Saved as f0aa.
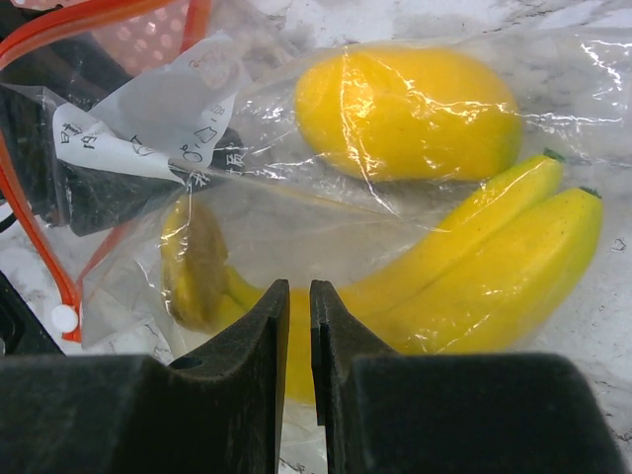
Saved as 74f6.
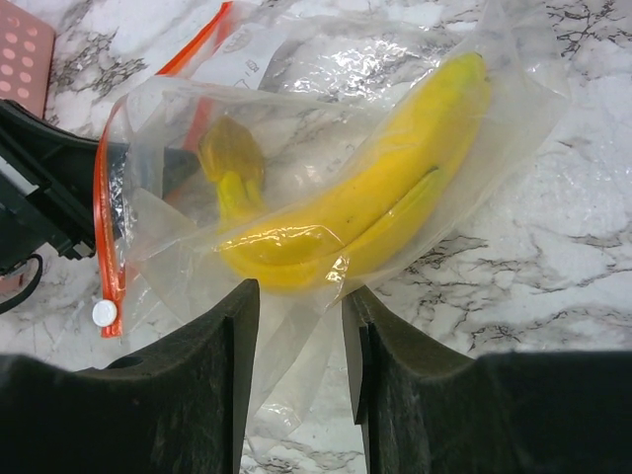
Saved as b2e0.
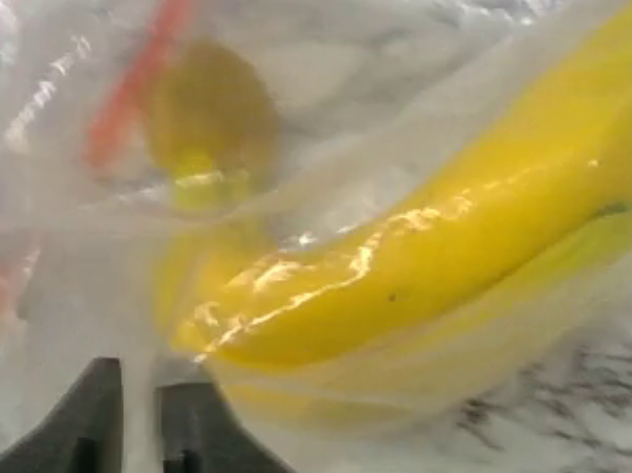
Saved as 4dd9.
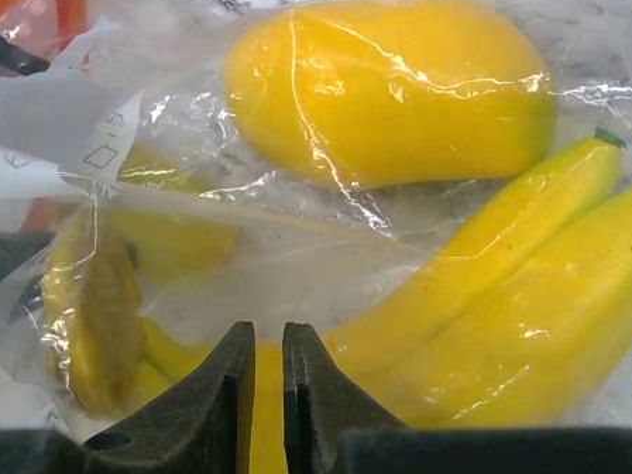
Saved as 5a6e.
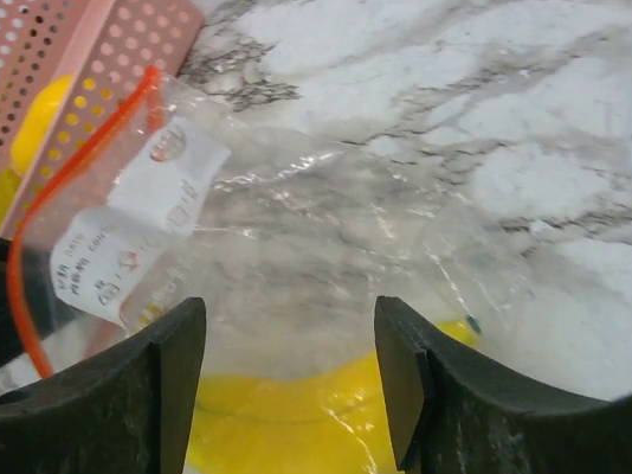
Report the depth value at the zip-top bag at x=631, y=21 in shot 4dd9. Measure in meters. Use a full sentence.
The distance from the camera to the zip-top bag at x=631, y=21 in shot 4dd9 is 0.200 meters.
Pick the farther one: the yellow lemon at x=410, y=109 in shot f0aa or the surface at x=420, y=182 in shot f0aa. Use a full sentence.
Depth comparison of the yellow lemon at x=410, y=109 in shot f0aa and the surface at x=420, y=182 in shot f0aa: the farther is the surface at x=420, y=182 in shot f0aa.
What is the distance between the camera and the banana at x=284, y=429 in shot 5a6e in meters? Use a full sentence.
Seen from the camera, the banana at x=284, y=429 in shot 5a6e lies at a depth of 0.244 meters.
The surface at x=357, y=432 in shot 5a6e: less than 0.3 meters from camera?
yes
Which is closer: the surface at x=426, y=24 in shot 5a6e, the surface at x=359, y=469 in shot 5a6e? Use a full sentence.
Checking the surface at x=426, y=24 in shot 5a6e against the surface at x=359, y=469 in shot 5a6e, the one with less depth is the surface at x=359, y=469 in shot 5a6e.
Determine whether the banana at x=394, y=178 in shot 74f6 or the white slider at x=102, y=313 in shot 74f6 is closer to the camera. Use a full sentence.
Comparing how far the banana at x=394, y=178 in shot 74f6 and the white slider at x=102, y=313 in shot 74f6 are from the camera, the nearer is the banana.
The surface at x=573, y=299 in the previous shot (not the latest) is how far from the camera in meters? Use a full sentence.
The surface at x=573, y=299 in the previous shot (not the latest) sits 0.148 meters from the camera.
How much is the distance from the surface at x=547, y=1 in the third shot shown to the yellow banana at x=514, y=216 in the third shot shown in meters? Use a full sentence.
Measured in 3D, the distance from the surface at x=547, y=1 in the third shot shown to the yellow banana at x=514, y=216 in the third shot shown is 0.102 meters.
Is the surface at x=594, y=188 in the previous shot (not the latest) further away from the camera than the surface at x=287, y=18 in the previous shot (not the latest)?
no
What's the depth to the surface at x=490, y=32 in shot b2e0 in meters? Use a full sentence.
The range from the camera to the surface at x=490, y=32 in shot b2e0 is 0.268 meters.
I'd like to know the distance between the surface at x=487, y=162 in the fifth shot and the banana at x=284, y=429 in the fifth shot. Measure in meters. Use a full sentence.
A string stretched from the surface at x=487, y=162 in the fifth shot to the banana at x=284, y=429 in the fifth shot would measure 0.186 meters.
